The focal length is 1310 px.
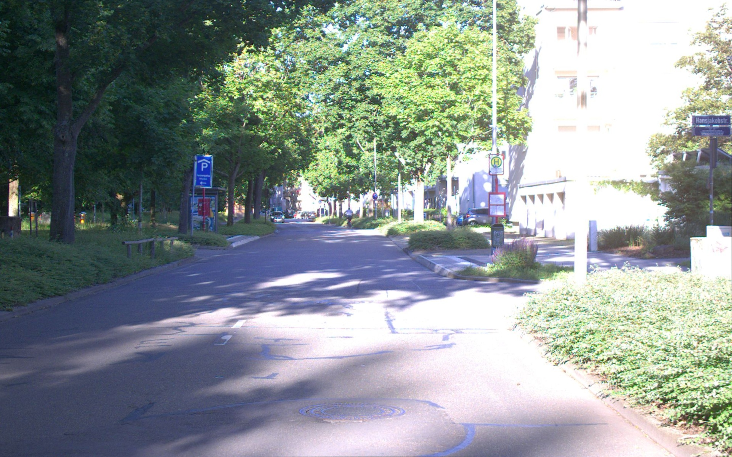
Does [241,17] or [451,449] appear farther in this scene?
[241,17]

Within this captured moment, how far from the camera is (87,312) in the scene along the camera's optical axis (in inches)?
778

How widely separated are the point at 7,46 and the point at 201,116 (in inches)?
345

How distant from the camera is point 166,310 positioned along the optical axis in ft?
64.9

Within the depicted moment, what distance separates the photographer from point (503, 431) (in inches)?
350

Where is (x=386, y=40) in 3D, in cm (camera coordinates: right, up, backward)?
(123, 968, -6936)

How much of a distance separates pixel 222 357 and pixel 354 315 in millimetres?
5389

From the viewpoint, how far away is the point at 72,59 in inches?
1183

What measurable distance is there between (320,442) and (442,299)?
502 inches

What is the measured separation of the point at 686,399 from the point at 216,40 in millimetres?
23536

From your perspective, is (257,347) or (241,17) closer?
(257,347)

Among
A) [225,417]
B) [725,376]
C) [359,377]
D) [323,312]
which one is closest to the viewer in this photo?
[725,376]

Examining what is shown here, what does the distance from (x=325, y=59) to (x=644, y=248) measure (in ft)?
113

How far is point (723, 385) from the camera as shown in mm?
7809

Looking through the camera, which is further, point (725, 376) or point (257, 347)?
point (257, 347)

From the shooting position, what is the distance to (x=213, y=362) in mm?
12870

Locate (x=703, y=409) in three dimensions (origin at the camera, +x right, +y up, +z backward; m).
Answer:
(2.07, -1.13, -7.97)

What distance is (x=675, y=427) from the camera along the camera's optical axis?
28.3 ft

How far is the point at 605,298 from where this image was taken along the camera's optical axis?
44.2ft

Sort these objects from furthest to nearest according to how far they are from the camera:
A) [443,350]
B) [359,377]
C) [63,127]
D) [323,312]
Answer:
[63,127] > [323,312] > [443,350] > [359,377]

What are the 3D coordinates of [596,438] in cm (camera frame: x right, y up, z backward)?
(157, -144, -881)

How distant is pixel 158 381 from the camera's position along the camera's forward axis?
1147cm

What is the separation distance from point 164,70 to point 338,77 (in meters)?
34.1
